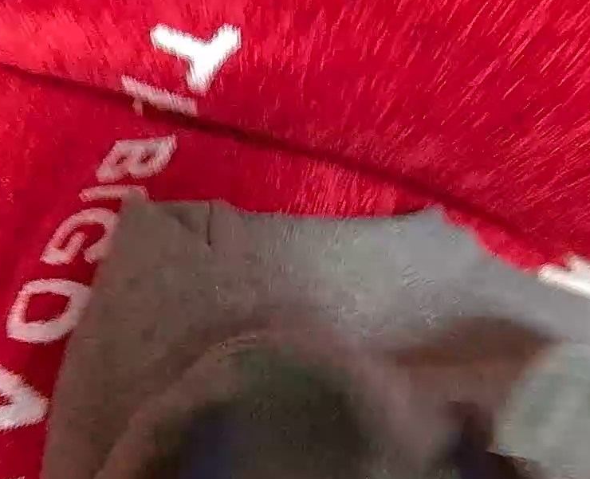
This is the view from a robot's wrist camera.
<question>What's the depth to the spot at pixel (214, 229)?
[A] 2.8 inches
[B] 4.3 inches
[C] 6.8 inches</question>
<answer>C</answer>
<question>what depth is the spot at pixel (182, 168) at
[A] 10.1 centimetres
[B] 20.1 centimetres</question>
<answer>B</answer>
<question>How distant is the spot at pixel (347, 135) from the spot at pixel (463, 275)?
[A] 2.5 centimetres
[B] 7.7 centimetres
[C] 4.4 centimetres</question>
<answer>B</answer>
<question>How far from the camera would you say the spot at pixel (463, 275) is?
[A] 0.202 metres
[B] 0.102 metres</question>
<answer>A</answer>
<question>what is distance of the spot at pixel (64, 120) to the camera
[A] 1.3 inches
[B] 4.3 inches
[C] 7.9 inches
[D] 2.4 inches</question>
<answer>C</answer>
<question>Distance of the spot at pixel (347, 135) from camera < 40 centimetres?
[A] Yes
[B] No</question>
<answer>A</answer>
